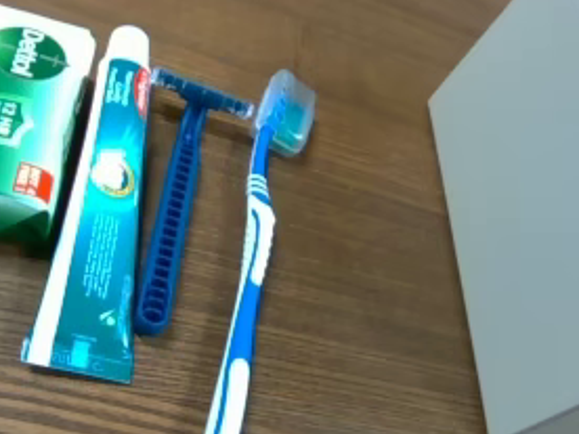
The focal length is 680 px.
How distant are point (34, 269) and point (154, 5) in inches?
6.12

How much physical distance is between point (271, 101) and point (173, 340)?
0.12 meters

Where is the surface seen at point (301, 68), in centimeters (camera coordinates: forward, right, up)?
(34.1, 0.5, 7.4)

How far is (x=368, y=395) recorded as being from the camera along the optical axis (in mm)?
249

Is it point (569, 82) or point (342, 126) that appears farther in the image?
point (342, 126)

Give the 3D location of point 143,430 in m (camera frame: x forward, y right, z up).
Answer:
(0.207, -0.045, -0.066)

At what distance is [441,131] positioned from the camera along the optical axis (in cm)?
34.6

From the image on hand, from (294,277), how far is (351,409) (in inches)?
2.14

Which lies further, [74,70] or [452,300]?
[452,300]

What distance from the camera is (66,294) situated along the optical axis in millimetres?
207

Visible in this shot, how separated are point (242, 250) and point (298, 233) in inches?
1.12

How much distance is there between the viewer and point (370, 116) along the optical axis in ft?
1.12

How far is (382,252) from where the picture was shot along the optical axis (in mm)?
293

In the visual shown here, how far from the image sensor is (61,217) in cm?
22.8

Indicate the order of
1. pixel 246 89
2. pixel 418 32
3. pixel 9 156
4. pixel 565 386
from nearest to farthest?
pixel 9 156 < pixel 565 386 < pixel 246 89 < pixel 418 32

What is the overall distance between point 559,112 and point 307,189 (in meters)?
0.10

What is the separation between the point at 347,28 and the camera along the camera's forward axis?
37.8cm

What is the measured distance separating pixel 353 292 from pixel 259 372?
0.06 meters

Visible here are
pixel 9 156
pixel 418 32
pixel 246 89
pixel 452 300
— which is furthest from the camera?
pixel 418 32

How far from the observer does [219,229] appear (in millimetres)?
263

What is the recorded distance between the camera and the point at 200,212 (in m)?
0.26

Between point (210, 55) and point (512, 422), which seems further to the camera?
point (210, 55)

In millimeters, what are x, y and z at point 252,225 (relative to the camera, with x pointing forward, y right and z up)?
(256, -14, -3)
